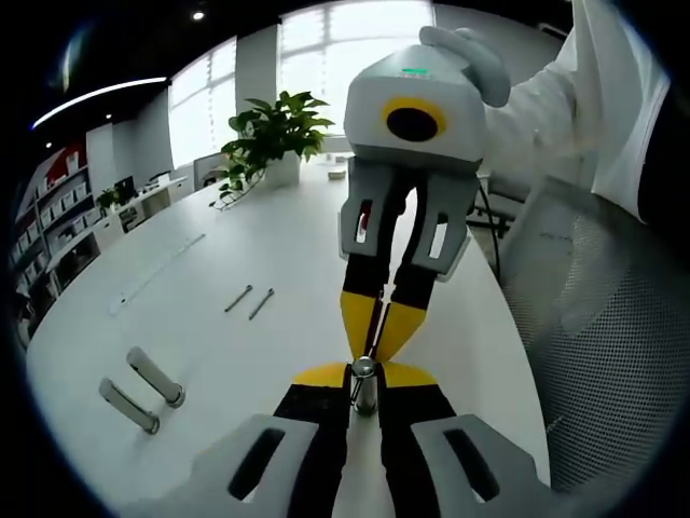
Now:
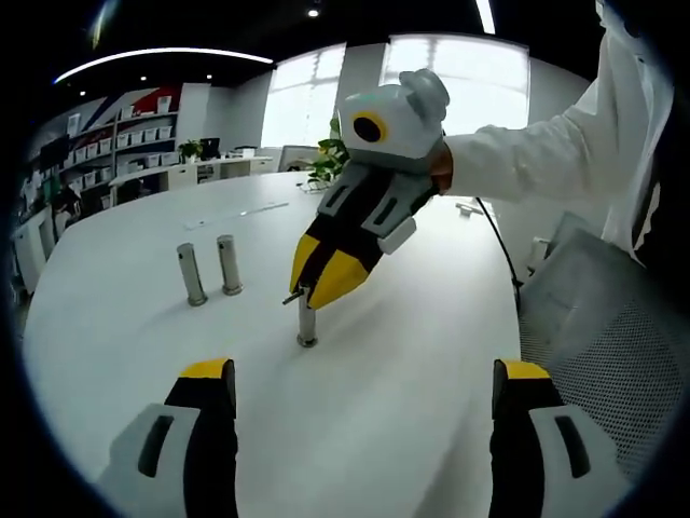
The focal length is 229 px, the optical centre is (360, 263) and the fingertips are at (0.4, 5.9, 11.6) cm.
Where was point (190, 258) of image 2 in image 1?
[116, 396]
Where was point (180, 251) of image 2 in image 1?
[103, 394]
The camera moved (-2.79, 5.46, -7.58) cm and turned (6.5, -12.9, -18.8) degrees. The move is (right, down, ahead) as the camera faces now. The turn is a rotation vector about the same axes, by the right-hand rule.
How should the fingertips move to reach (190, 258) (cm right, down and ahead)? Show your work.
In image 1: (116, 396)
Lens distortion: too large to triangulate
Estimated depth ≈ 18.4 cm
Right of the camera ≈ -17.2 cm
Down from the camera ≈ -0.5 cm
Offset = (right, down, depth) - fingertips = (-17.2, -0.5, 18.4) - (0.4, 5.9, 11.6) = (-17.6, -6.4, 6.8) cm
Between the fingers? no
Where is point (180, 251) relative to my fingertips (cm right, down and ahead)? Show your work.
In image 1: (103, 394)
Lens distortion: too large to triangulate
Estimated depth ≈ 17.4 cm
Right of the camera ≈ -17.7 cm
Down from the camera ≈ -1.1 cm
Offset = (right, down, depth) - fingertips = (-17.7, -1.1, 17.4) - (0.4, 5.9, 11.6) = (-18.1, -7.0, 5.8) cm
Between the fingers? no
